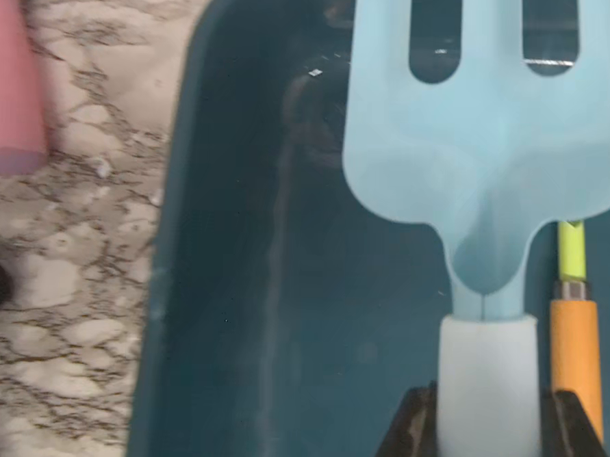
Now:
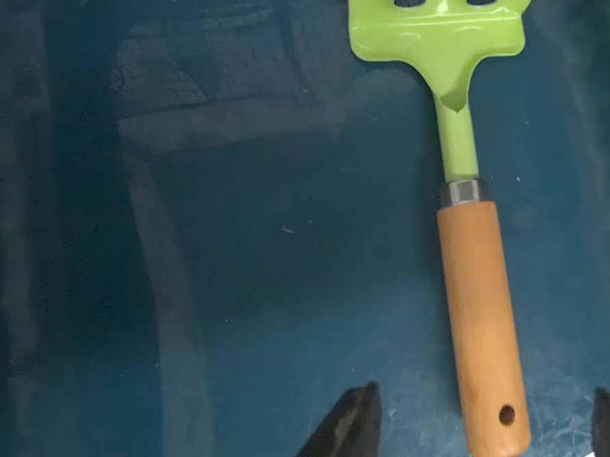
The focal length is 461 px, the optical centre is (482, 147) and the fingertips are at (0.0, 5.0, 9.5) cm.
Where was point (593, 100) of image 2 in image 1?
out of view
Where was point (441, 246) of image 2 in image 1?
[551, 328]
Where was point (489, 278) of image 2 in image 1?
[586, 361]
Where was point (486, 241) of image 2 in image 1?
[586, 331]
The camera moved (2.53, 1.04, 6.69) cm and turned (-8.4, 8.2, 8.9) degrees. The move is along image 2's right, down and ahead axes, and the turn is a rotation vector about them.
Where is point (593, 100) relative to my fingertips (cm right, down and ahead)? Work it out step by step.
Match in image 1: out of view, so can't triangulate
Depth by eye ≈ 20.0 cm
Right of the camera = (x - centre x) × depth / focal length = (593 - 482) × 20.0 / 461 = 4.8 cm
Down from the camera = (y - centre y) × depth / focal length = (100 - 147) × 20.0 / 461 = -2.0 cm
From the fingertips = (right, down, depth) - fingertips = (4.8, -2.0, 20.0) - (0.0, 5.0, 9.5) = (4.8, -7.0, 10.5) cm
Is that point where the fingertips would close? no
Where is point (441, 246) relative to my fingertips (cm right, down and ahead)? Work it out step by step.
Match in image 1: (551, 328)
Lens distortion: small
With the camera's turn undone = (551, 328) rotated by (8.4, -8.2, -8.9) degrees = (504, 245)
Parallax in x = 504 - 441 = 63 px
Pixels from centre = 504 - 482 = 22 px
Depth = (focal length × move right - pixels from centre × move ahead) / parallax = (461 × 2.53 - 22 × 6.69) / 63 = (1166.33 - 147.18) / 63 = 1019.15 / 63 = 16.2 cm
Right of the camera ≈ -1.4 cm
Down from the camera ≈ 3.3 cm
From the fingertips = (right, down, depth) - fingertips = (-1.4, 3.3, 16.2) - (0.0, 5.0, 9.5) = (-1.4, -1.7, 6.7) cm
Is that point where the fingertips would close? no
